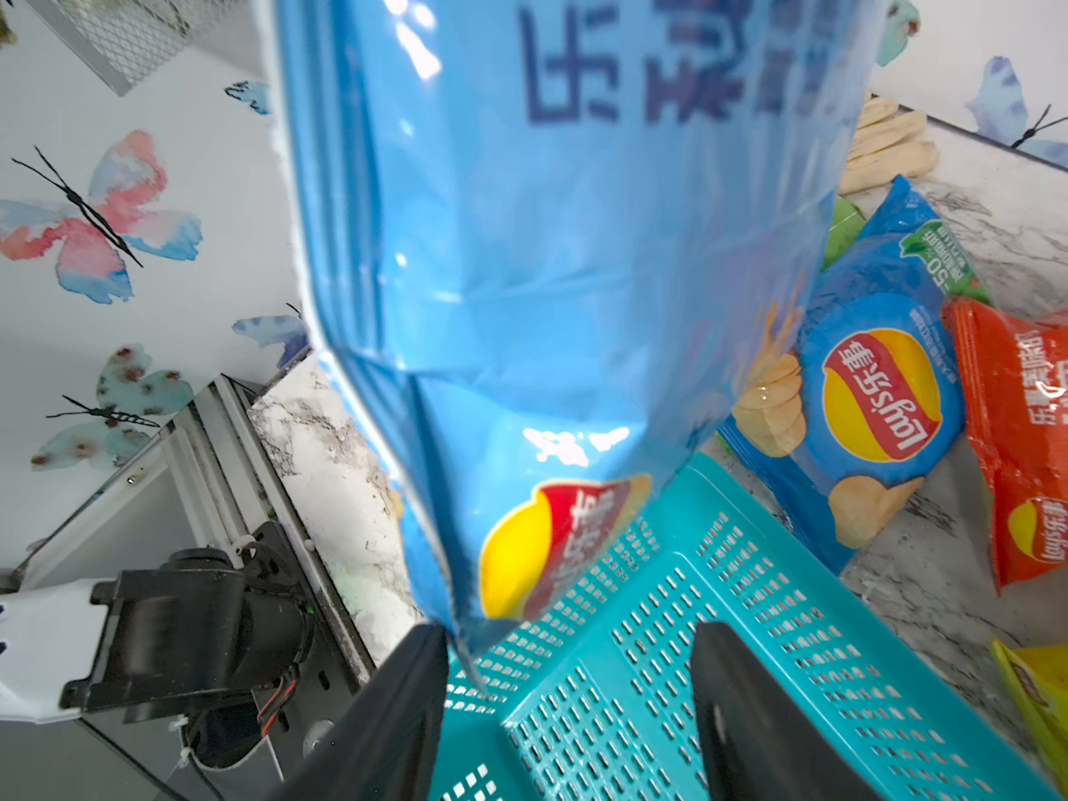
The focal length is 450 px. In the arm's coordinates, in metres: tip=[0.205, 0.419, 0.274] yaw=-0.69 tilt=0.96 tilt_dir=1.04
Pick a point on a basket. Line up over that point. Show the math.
Basket: pixel (583, 721)
Where the gripper would land: (638, 650)
Gap right in the picture ≈ -0.042 m
Gap up in the picture ≈ -0.041 m
Picture right, in the arm's axes = (cos(yaw), sin(yaw)) = (cos(-0.69), sin(-0.69)) = (0.771, -0.637)
Picture up, in the arm's axes = (-sin(yaw), cos(yaw)) = (0.637, 0.771)
Move = gap right · picture right + gap up · picture up = -0.042 · (0.771, -0.637) + (-0.041) · (0.637, 0.771) = (-0.058, -0.005) m
Goal = tip + move = (0.205, 0.419) + (-0.058, -0.005) = (0.147, 0.414) m
Length of the move = √((-0.058)² + (-0.005)²) = 0.058 m
Lined up before the move (within 0.02 m)? 0.058 ≥ 0.02, so no
